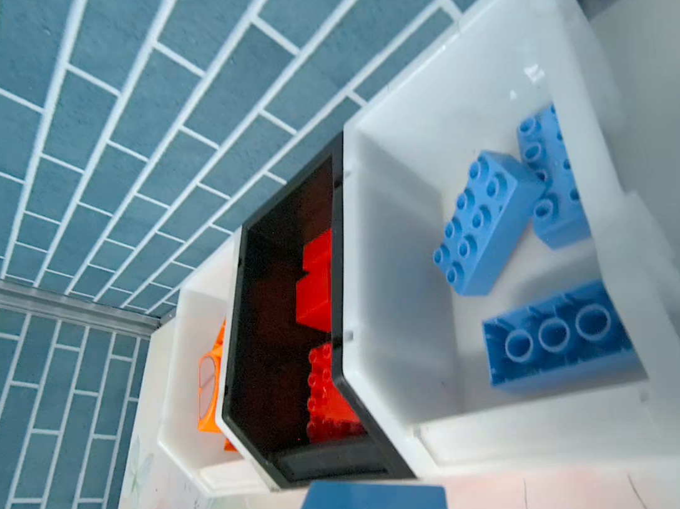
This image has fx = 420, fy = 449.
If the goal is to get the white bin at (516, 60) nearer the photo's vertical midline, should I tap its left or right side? right
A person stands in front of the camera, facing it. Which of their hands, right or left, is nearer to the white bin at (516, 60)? left
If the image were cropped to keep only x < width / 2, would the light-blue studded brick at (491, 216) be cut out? yes
